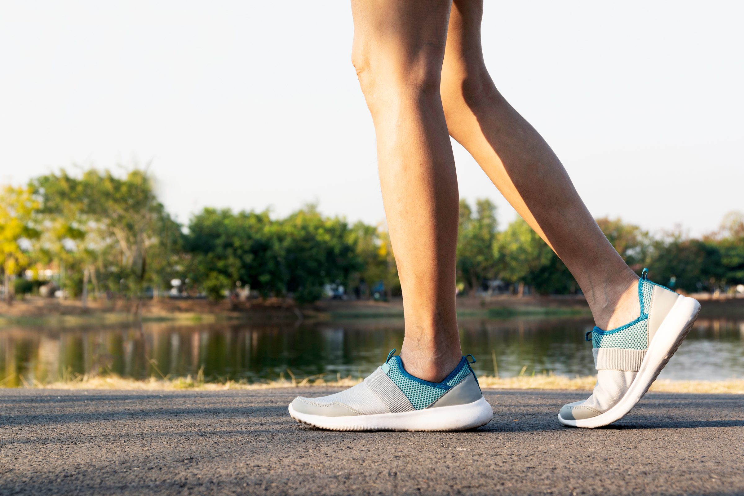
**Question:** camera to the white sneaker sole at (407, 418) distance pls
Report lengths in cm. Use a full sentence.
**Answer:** Measured from the camera, the white sneaker sole at (407, 418) is 126 cm away.

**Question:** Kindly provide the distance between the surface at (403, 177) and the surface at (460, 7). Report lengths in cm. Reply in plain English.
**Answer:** Straight-line distance, the surface at (403, 177) to the surface at (460, 7): 34 cm.

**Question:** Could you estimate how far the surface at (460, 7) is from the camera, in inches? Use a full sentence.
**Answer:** The estimated depth of the surface at (460, 7) from the camera is 56 in.

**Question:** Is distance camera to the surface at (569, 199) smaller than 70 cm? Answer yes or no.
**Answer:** no

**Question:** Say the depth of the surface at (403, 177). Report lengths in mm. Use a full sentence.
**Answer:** The surface at (403, 177) is at a depth of 1246 mm.

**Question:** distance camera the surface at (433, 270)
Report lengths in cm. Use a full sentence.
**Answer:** The range from the camera to the surface at (433, 270) is 125 cm.

